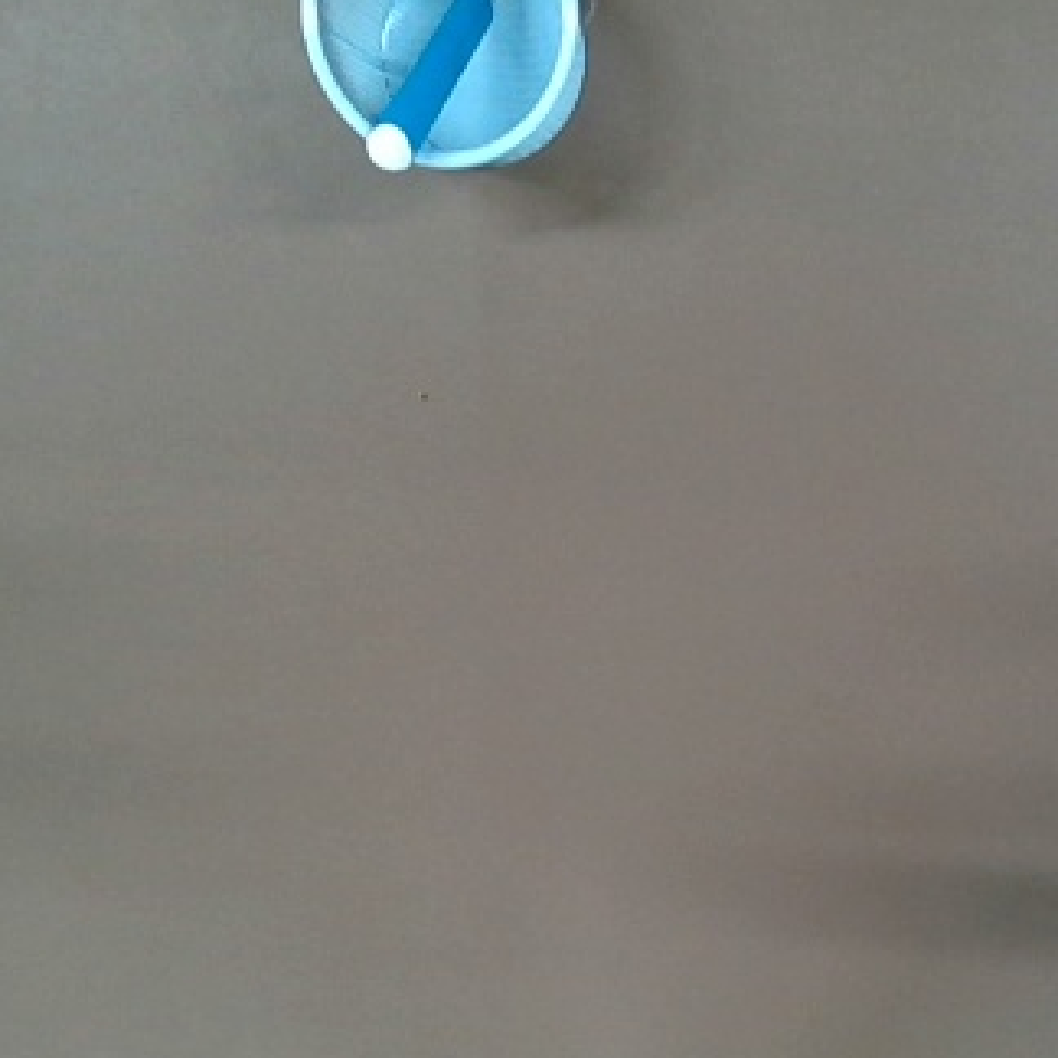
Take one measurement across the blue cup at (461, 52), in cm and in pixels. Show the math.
Physical size ≈ 9.4 cm
Opposite edges: (305, 52), (586, 52)
Size in pixels = 586 − 305 = 281 px
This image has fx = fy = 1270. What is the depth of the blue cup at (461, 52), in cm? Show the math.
Distance = focal length × physical size ÷ size in pixels = 1270 × 9.4 ÷ 281 = 42.5 cm
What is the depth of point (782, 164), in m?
0.512
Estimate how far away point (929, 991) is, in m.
0.649
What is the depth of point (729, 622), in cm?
58.2
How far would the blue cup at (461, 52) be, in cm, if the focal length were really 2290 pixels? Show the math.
Distance = focal length × physical size ÷ size in pixels = 2290 × 9.4 ÷ 281 = 76.6 cm
